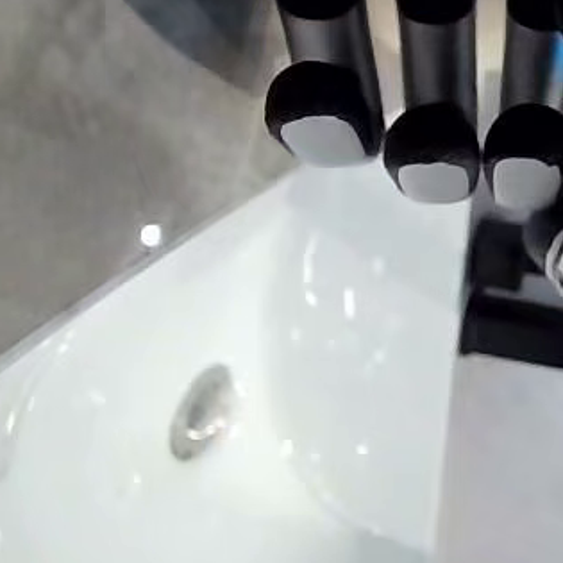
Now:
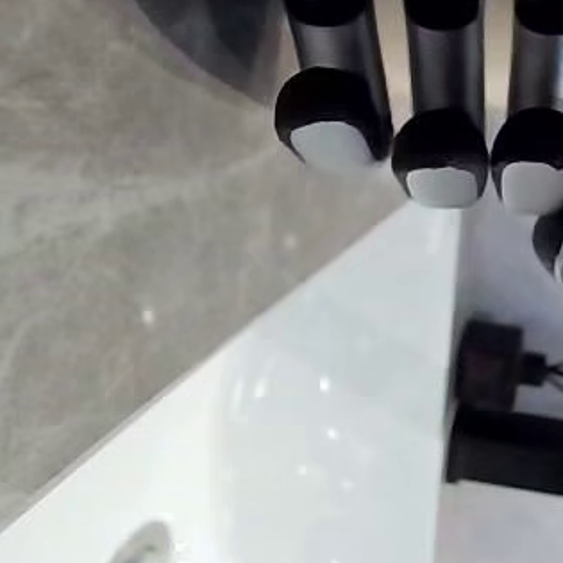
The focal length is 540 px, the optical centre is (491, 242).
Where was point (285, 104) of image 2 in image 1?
on the gripper
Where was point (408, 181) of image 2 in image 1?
on the gripper
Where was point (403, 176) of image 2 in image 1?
on the gripper
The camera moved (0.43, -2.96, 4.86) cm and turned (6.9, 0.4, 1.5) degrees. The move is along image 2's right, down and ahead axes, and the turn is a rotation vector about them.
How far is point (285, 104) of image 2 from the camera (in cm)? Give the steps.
In image 1: it moves with the camera, so can't triangulate
Depth ≈ 9.4 cm
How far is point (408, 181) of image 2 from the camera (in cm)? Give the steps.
In image 1: it moves with the camera, so can't triangulate
Depth ≈ 10.8 cm
